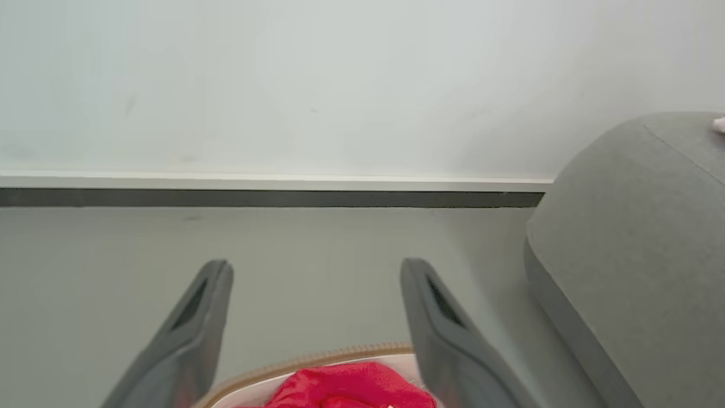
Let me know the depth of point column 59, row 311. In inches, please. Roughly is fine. 20 inches
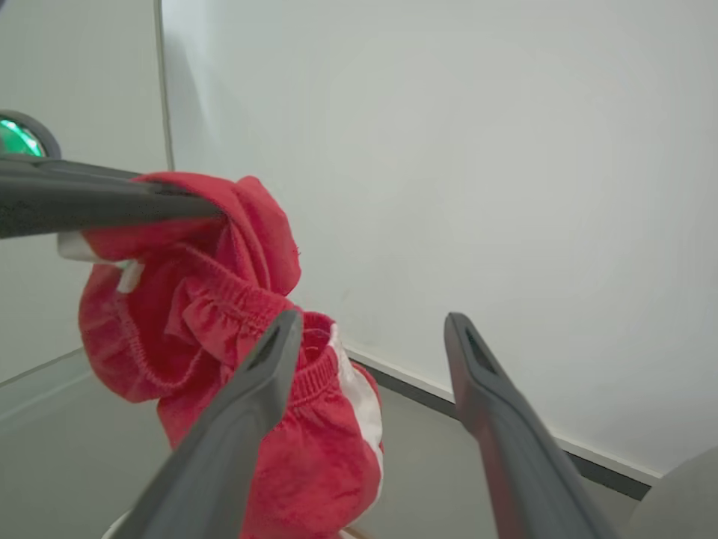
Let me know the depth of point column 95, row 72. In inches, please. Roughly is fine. 30 inches
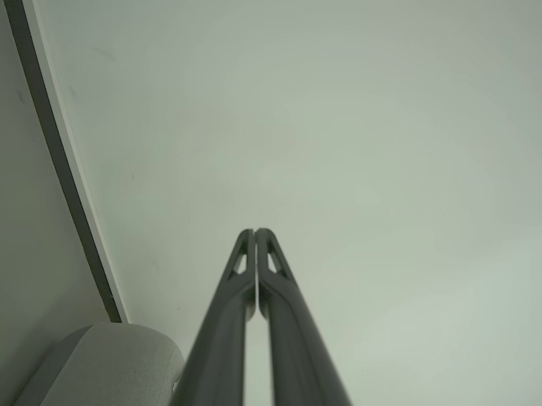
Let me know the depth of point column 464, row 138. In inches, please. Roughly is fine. 26 inches
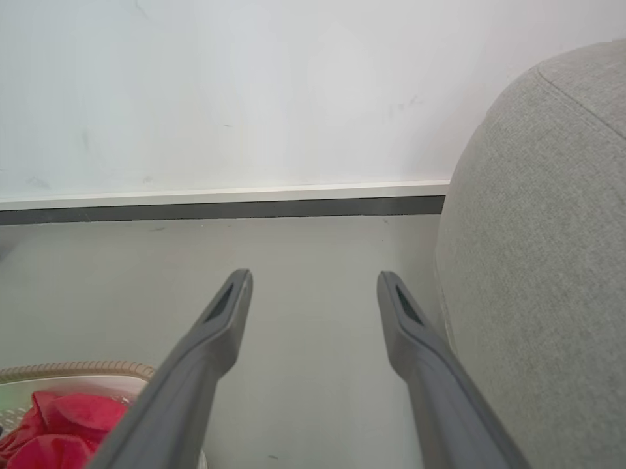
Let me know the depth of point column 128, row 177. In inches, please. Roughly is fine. 25 inches
